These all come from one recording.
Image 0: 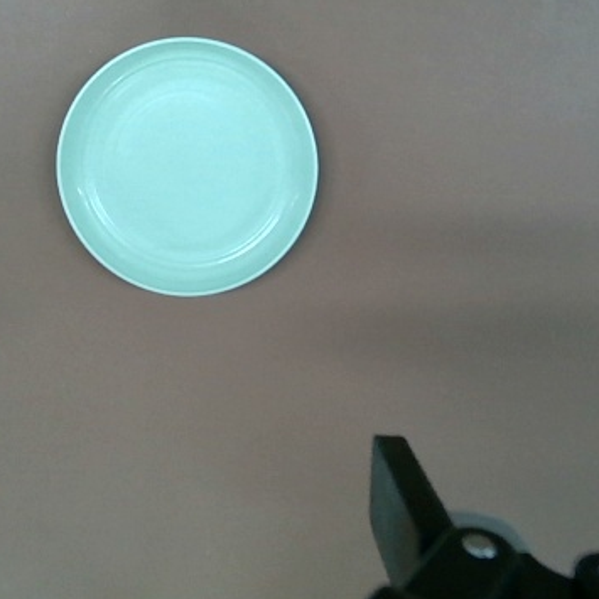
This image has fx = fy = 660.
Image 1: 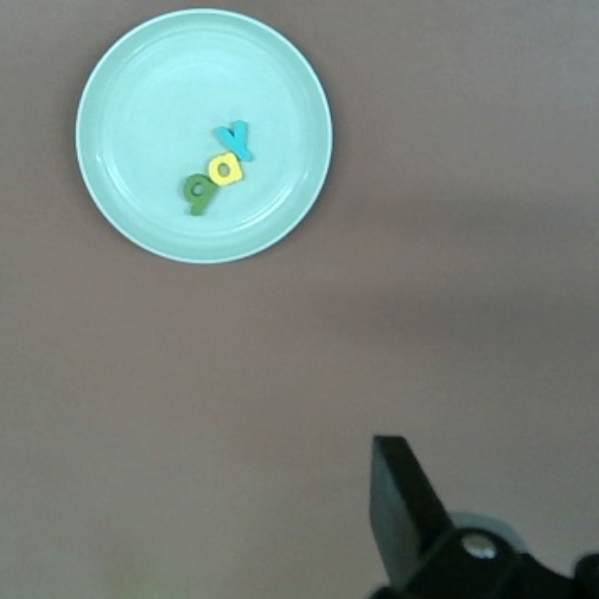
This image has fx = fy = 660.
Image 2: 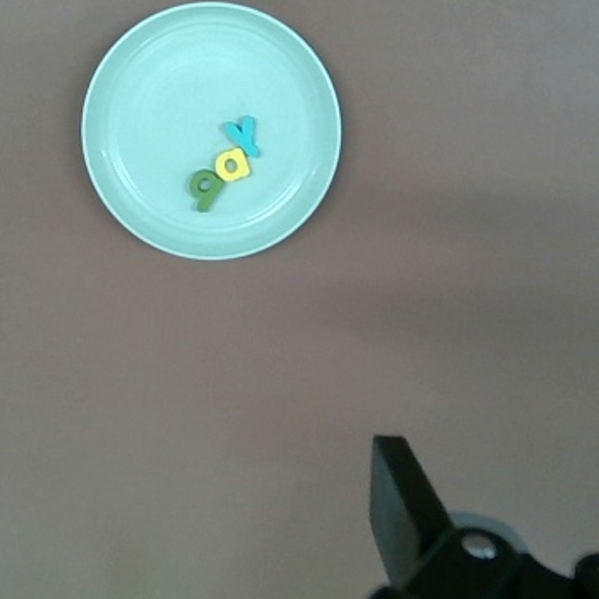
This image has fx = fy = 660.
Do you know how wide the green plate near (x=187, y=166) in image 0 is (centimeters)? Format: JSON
{"value_cm": 20.0}

